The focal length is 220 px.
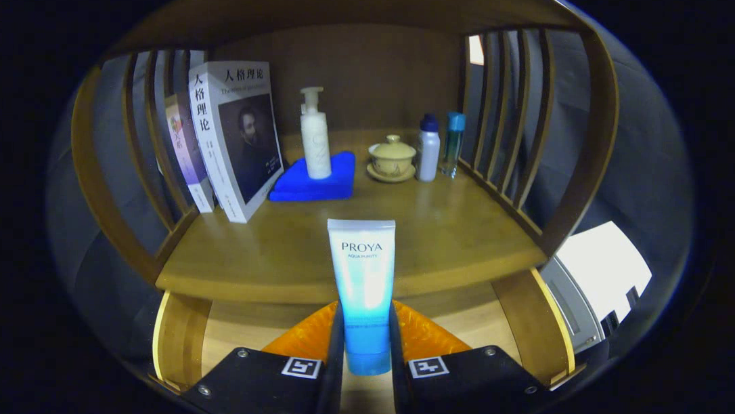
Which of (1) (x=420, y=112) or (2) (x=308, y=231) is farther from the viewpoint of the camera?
(1) (x=420, y=112)

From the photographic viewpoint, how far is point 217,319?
0.243 m

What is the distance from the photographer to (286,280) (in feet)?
0.674

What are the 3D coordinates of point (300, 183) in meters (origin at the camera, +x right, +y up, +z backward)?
(-0.105, 0.042, -0.337)

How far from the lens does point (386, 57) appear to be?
0.321 m

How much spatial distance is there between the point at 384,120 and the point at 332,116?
0.103m

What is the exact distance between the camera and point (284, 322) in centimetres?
26.0

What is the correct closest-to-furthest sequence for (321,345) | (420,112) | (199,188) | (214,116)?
1. (321,345)
2. (214,116)
3. (199,188)
4. (420,112)

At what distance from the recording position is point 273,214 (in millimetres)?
303

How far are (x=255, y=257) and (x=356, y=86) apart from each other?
368 millimetres

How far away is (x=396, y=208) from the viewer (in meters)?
0.312

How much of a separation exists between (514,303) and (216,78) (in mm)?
507

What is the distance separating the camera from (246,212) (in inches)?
11.27

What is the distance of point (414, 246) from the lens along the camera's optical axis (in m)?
0.244

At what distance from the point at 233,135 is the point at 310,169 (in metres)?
0.148

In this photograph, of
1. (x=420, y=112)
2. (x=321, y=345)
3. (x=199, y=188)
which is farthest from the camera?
(x=420, y=112)

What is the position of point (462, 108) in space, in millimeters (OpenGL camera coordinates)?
(194, 231, -380)

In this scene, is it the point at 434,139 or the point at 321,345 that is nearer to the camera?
the point at 321,345

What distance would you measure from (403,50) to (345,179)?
1.009ft

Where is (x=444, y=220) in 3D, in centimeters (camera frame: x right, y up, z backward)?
(10.3, -2.0, -28.3)

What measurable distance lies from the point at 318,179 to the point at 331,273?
19.4 centimetres

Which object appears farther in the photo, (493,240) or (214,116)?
(493,240)

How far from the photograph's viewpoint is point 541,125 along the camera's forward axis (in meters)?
0.195
